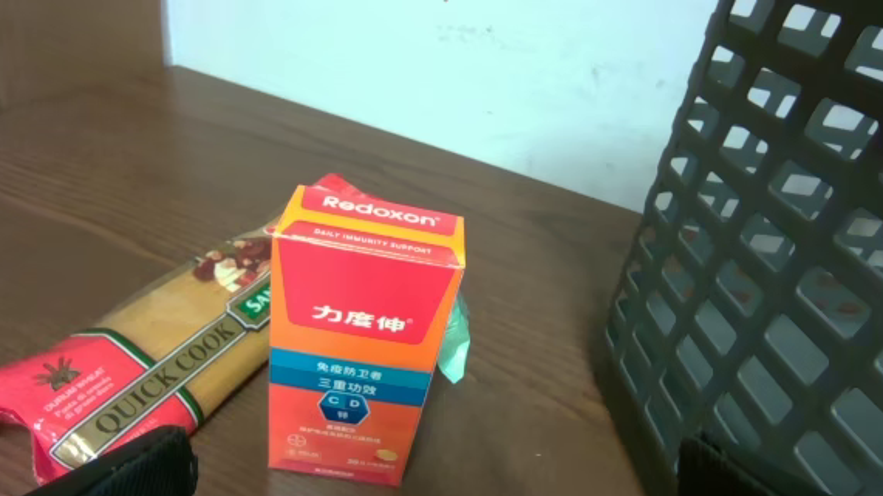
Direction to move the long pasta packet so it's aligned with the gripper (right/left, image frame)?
Right.
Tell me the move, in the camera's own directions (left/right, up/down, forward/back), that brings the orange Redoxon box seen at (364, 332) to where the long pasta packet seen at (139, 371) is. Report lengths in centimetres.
11.8 centimetres left, then 2.5 centimetres down, then 5.0 centimetres forward.
